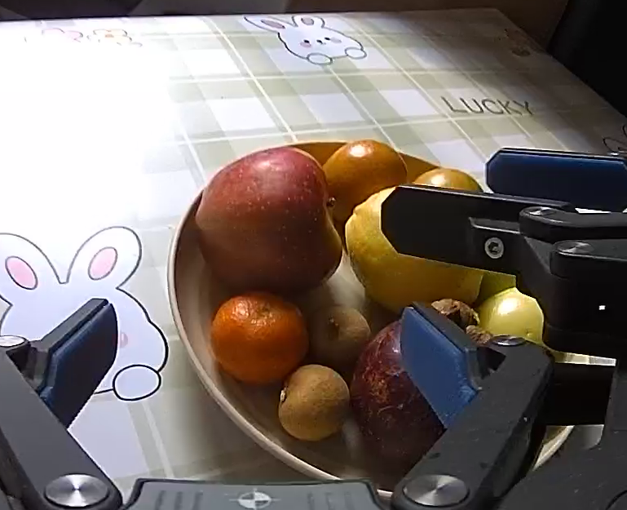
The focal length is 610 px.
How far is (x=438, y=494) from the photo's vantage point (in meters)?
0.07

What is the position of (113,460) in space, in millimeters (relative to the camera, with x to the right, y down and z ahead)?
(-70, 76, 205)

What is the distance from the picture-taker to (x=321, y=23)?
0.49 m

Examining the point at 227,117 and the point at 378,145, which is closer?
the point at 378,145

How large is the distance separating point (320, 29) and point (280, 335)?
1.103ft

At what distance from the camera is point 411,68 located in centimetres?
47.2

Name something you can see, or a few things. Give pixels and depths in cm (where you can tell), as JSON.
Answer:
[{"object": "yellow lemon", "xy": [399, 261]}, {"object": "green fruit", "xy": [509, 318], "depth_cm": 24.2}, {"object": "cream bowl", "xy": [187, 310], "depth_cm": 23.8}, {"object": "dark red passion fruit", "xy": [391, 400], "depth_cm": 20.5}, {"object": "red apple", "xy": [269, 220], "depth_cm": 23.3}]

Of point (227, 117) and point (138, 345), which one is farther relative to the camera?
point (227, 117)

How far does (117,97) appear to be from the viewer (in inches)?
13.66

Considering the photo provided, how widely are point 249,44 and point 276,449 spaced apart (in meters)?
0.33

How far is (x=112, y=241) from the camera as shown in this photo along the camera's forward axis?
27.3 centimetres

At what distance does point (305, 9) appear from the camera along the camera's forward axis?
658mm

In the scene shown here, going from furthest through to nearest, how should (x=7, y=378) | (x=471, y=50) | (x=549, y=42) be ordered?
(x=549, y=42)
(x=471, y=50)
(x=7, y=378)

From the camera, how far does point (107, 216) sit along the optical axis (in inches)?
11.12

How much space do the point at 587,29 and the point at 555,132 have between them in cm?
25.8

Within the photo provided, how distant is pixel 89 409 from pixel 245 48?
30.1cm

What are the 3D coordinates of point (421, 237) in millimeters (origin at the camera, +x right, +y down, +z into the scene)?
(30, -5, 166)

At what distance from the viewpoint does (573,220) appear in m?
0.12
